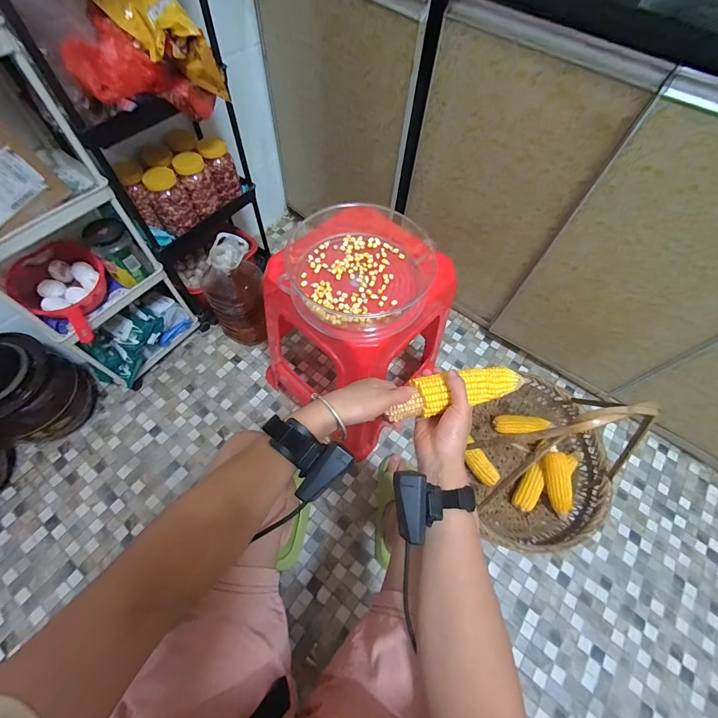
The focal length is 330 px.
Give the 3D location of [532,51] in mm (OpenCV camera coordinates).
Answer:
(300, -533, 579)

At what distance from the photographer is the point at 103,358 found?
88.6cm

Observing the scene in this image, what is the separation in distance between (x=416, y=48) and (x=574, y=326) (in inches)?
29.07

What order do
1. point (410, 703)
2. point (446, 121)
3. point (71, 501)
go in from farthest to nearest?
point (71, 501)
point (446, 121)
point (410, 703)

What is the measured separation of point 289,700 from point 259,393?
0.721 meters

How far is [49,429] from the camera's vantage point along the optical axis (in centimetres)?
80.5

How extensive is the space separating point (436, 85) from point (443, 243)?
0.390m

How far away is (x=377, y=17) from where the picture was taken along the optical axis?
2.152 feet

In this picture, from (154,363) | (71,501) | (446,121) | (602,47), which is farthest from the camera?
(154,363)

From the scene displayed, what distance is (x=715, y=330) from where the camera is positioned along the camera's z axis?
2.321ft

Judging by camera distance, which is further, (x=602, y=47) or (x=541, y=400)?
(x=541, y=400)

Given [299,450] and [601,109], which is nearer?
[299,450]

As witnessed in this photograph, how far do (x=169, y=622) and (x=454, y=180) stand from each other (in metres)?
0.947

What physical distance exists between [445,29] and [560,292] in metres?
0.609

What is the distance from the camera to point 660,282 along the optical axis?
70.1cm

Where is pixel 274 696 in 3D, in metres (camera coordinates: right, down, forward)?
(-0.096, 0.381, 0.376)

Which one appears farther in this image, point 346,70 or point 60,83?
point 346,70

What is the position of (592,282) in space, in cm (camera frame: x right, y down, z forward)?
(54.7, -18.0, 78.2)

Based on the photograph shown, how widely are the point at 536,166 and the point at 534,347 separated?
0.520m

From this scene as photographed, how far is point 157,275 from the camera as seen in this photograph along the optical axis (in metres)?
0.846

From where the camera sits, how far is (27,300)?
0.784 metres

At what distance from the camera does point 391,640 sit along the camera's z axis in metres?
0.371

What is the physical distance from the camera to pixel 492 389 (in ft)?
1.459
